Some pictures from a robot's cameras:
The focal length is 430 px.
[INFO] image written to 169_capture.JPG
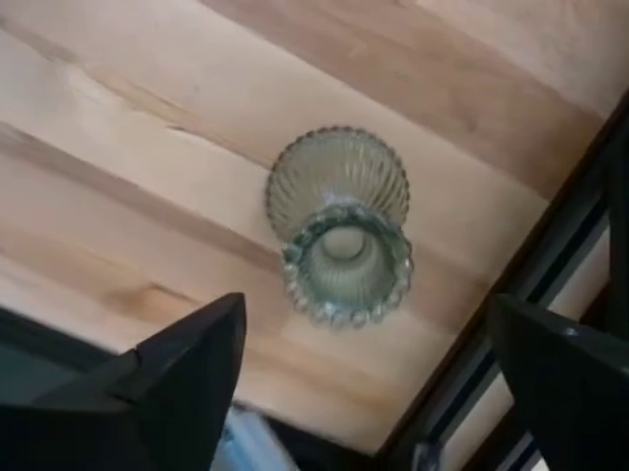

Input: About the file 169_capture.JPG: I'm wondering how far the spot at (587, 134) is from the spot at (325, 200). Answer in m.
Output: 0.123 m
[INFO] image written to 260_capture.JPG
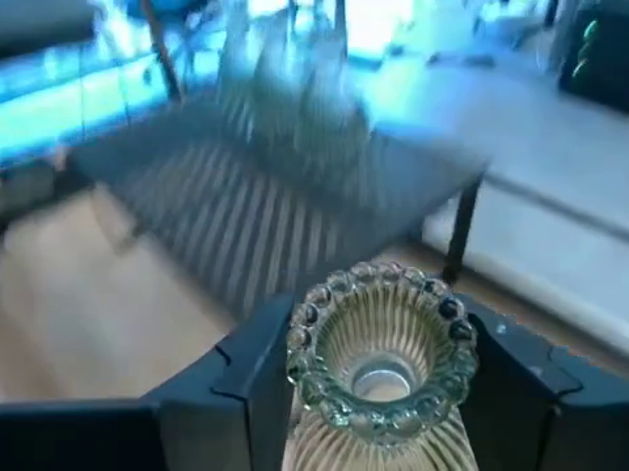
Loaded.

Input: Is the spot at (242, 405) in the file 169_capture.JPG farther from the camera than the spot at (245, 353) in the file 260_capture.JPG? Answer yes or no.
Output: yes
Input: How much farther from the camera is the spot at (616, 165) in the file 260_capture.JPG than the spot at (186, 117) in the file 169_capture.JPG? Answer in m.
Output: 1.672 m
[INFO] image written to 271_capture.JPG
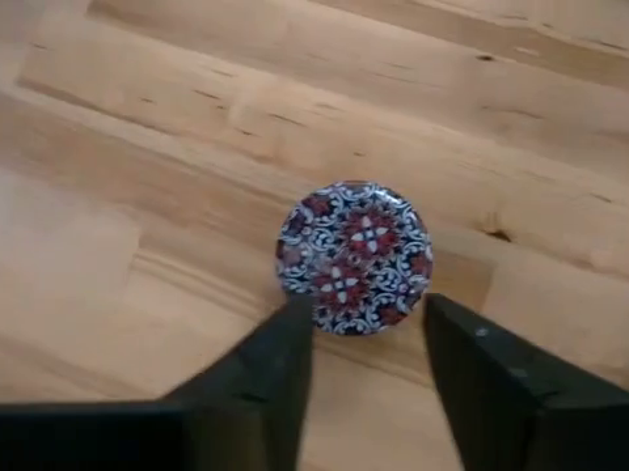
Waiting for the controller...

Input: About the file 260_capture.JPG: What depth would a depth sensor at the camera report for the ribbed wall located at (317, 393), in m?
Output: 0.085 m
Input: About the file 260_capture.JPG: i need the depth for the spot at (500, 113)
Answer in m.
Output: 2.336 m
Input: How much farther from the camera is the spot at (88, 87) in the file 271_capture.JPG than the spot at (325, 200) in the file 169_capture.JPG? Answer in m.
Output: 0.039 m
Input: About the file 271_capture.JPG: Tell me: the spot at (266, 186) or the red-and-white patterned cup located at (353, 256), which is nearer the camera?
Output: the red-and-white patterned cup located at (353, 256)
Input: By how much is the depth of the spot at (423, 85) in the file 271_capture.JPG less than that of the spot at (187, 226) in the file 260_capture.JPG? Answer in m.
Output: 0.070 m
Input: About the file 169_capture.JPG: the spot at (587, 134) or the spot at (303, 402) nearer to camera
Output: the spot at (587, 134)
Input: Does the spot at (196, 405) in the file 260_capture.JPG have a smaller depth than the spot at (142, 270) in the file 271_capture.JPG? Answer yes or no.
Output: yes
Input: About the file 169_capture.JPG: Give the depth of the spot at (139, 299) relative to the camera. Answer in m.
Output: 0.223 m
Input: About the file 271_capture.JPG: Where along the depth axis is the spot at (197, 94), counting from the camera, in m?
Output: 0.226 m
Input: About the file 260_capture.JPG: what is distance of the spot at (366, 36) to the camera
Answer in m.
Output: 3.443 m
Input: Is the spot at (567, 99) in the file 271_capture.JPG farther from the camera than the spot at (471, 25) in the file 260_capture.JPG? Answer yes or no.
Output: no
